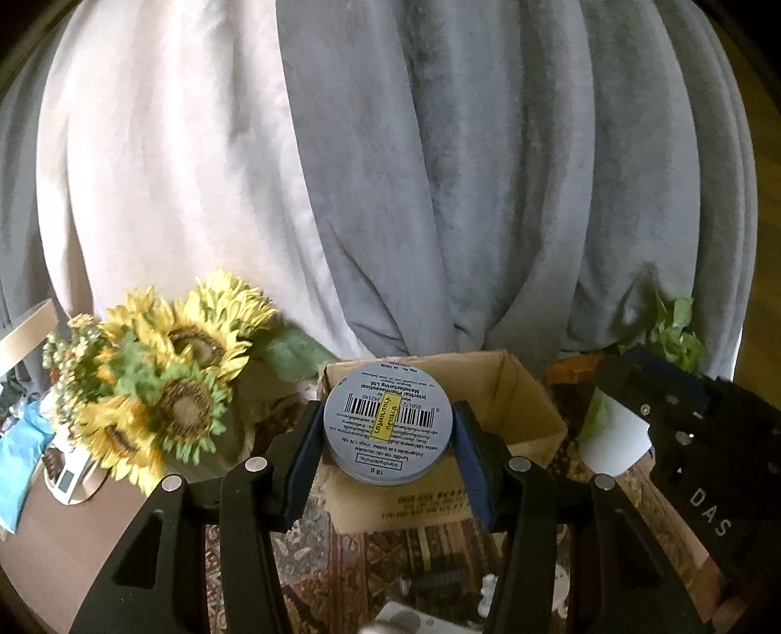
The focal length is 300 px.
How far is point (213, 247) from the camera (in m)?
0.29
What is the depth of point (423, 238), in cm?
28.1
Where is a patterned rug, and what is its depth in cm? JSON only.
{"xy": [430, 551], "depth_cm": 26.2}
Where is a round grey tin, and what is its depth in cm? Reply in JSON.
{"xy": [387, 422], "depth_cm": 9.6}
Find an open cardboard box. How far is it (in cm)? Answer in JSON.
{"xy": [527, 405], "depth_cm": 30.4}
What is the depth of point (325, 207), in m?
0.33
